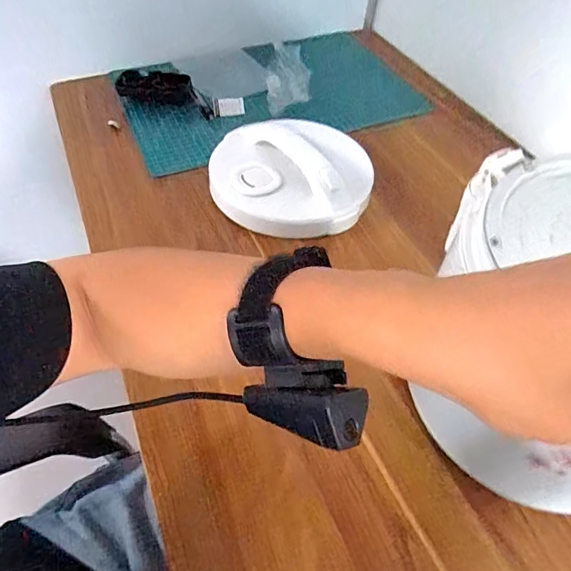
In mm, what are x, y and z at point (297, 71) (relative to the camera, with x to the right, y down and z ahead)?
(19, -334, 720)

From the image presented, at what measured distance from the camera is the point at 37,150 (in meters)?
0.86

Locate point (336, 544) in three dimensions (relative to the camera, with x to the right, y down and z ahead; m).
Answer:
(0.038, 0.191, 0.341)

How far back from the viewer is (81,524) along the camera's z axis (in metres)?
0.46

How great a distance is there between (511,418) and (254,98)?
2.126ft

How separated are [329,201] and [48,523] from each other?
445 millimetres

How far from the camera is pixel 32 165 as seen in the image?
890 mm

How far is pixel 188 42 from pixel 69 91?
0.708 ft

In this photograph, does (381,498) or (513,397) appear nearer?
(513,397)

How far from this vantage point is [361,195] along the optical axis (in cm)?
53.3

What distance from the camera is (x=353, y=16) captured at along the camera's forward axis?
87.9 centimetres

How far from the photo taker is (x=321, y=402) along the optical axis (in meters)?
0.23

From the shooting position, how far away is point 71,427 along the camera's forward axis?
499 millimetres

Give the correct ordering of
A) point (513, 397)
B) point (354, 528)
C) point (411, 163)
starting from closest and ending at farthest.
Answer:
point (513, 397) < point (354, 528) < point (411, 163)

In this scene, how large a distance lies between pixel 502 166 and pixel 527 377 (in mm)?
201

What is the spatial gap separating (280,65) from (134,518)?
0.64 metres

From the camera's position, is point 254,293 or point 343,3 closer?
point 254,293

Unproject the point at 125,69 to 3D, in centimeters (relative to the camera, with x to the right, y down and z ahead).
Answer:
(-26.1, -35.3, 75.4)

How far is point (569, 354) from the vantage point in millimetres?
161

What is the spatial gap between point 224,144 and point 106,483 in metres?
0.42

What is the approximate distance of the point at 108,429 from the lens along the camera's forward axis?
0.53 m

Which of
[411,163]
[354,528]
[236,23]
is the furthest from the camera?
[236,23]
